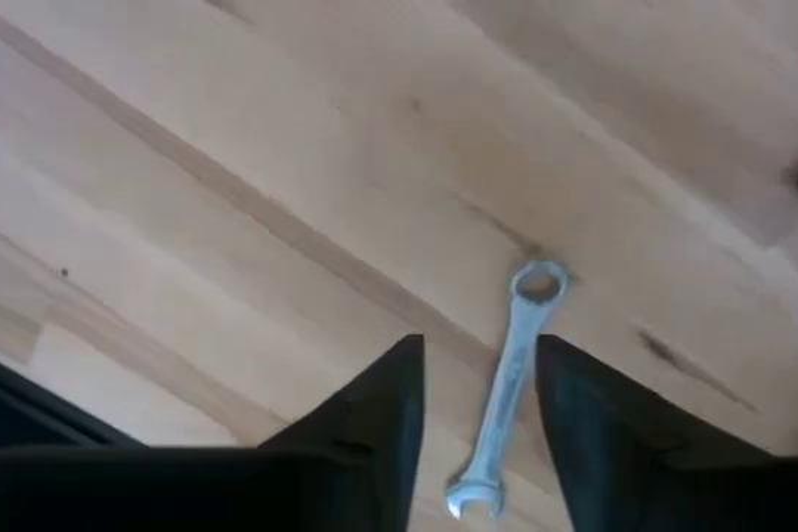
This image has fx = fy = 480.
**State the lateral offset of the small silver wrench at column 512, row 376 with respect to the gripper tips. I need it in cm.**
right by 1.8 centimeters

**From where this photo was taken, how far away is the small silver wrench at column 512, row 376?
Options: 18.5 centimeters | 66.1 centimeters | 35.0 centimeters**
18.5 centimeters

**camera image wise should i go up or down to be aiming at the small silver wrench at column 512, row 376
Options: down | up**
down

